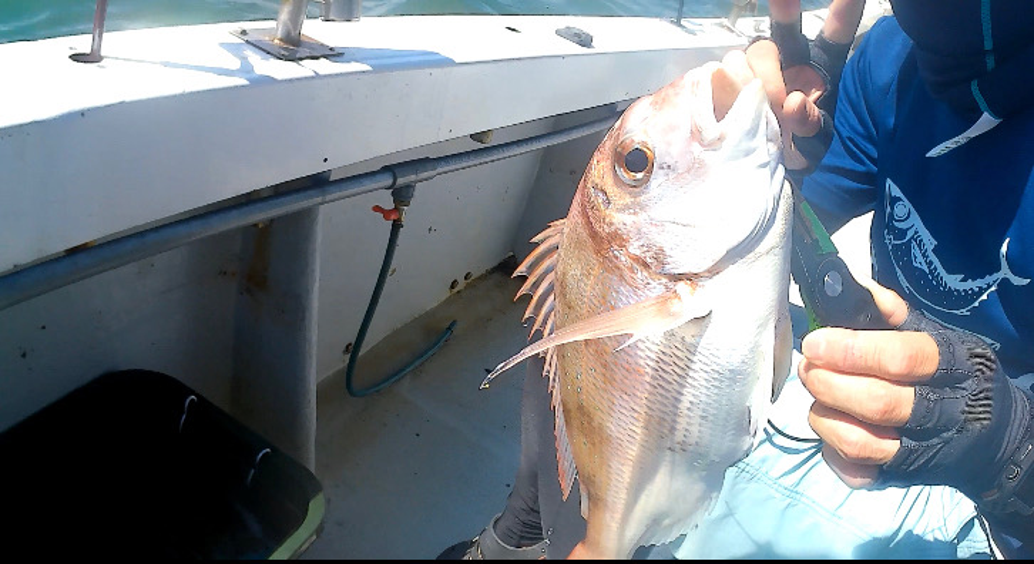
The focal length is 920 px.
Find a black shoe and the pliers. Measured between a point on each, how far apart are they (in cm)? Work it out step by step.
Black shoe: at (492, 549), depth ≈ 76.9 cm
Pliers: at (826, 277), depth ≈ 62.8 cm
Offset across the image ≈ 32.3 cm
Depth offset = 76.9 − 62.8 = 14.1 cm
Total distance = √(offset across the image² + depth offset²) = √(32.3² + 14.1²) = 35.2 cm
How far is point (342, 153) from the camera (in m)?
0.740
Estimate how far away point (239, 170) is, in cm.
66.8
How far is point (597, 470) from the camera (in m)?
0.612
